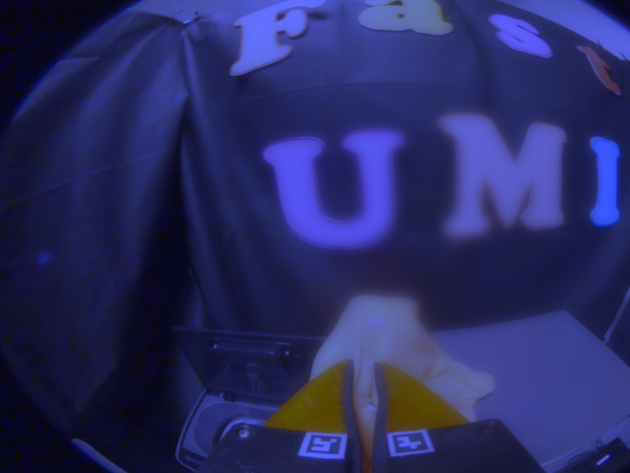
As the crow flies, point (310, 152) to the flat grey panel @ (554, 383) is 62.8 cm.
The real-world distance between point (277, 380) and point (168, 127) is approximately 69.6 cm.
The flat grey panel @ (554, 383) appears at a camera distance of 16.2 cm.
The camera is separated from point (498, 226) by 47.7 cm.
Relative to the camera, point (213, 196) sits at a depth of 63.1 cm.
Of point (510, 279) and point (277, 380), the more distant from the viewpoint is point (510, 279).
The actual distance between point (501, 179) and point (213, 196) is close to 67.0 cm.
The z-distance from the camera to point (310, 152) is 54.5 cm.
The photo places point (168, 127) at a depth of 53.0 cm.
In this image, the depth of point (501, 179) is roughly 43.8 cm.
